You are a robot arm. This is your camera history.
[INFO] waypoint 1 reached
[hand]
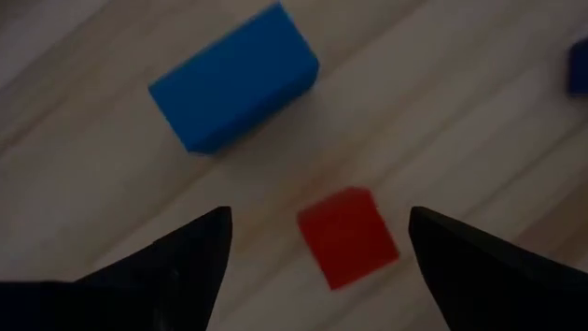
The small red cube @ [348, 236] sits 112 millimetres from the camera.
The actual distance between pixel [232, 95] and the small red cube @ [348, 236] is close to 69 millimetres.
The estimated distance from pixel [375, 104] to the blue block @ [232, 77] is 68 millimetres.
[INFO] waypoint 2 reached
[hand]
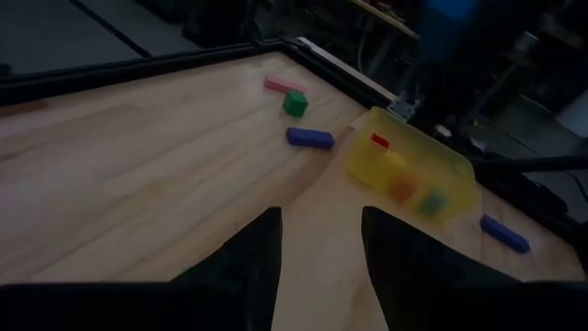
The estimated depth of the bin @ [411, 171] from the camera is 418 millimetres.
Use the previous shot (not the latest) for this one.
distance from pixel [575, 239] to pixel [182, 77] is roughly 191 millimetres
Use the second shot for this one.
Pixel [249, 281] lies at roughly 61 millimetres from the camera.
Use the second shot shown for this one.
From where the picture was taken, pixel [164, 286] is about 35 millimetres away.
